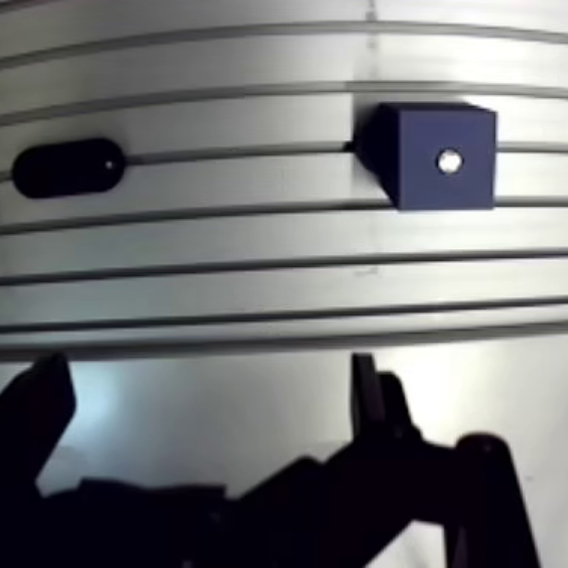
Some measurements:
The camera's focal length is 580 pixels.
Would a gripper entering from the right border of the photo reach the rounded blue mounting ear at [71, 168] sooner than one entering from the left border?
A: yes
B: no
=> B
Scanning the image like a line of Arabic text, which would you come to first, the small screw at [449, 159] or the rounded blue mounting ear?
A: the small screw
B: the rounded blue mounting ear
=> A
